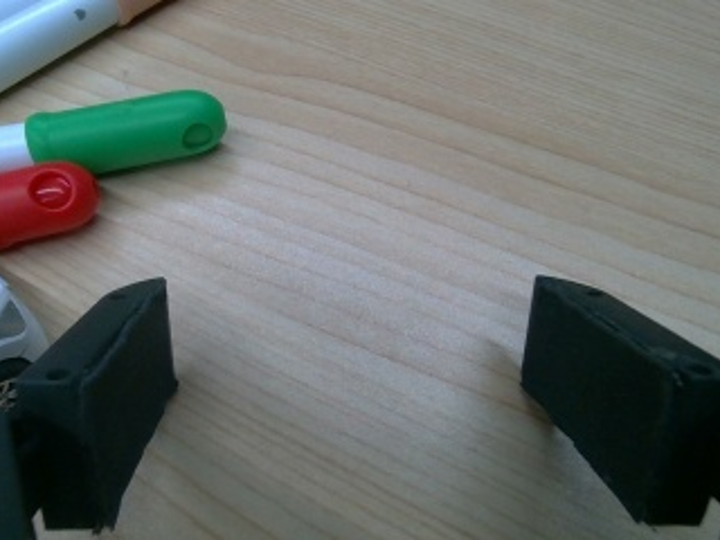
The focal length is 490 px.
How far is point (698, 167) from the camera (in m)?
0.135
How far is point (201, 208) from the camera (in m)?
0.128
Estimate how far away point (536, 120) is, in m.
0.144
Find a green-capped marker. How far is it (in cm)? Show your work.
Pixel: (129, 133)
Edge pixels: (29, 149), (223, 118)
Span in the image = √((223 − 29)² + (149 − 118)²) = 196 px
Real span ≈ 4.7 cm
Depth = focal length × real span ÷ span in the image = 490 × 4.7 ÷ 196 = 11.8 cm
